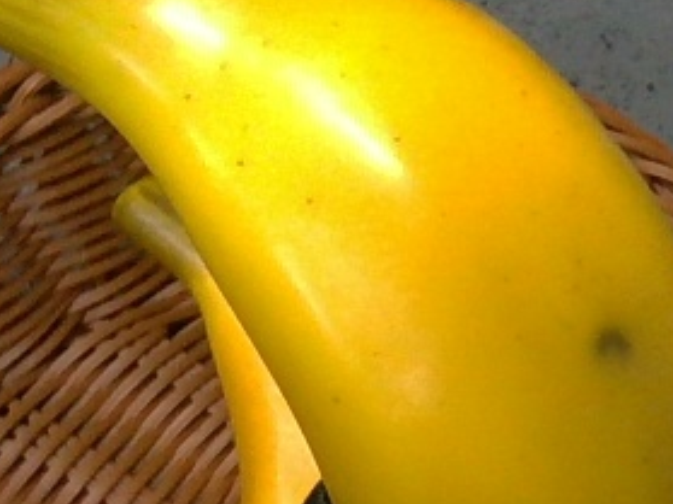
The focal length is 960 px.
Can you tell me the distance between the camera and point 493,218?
0.072 meters

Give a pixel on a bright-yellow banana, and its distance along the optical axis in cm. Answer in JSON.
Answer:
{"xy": [452, 372], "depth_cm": 7.0}

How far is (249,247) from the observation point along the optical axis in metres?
0.077

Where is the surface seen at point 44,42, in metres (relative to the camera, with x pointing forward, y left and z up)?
(0.087, 0.025, 0.018)

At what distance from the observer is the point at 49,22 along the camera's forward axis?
0.085 meters

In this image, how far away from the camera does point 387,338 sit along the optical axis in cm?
7.1

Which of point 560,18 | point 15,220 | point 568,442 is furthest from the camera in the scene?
point 560,18

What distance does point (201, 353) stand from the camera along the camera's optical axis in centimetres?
23.4

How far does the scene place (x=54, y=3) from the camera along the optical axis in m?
0.084

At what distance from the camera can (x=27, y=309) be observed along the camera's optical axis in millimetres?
219

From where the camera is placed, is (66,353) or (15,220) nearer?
(15,220)

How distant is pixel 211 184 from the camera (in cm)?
7.9

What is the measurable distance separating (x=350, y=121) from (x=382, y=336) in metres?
0.017

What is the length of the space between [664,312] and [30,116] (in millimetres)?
148

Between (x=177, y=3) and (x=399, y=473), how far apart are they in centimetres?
4.2

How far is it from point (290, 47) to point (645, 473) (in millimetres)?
43

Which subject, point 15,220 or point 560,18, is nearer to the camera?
point 15,220

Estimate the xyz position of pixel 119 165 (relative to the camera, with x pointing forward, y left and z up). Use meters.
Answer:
(0.209, 0.045, 0.018)
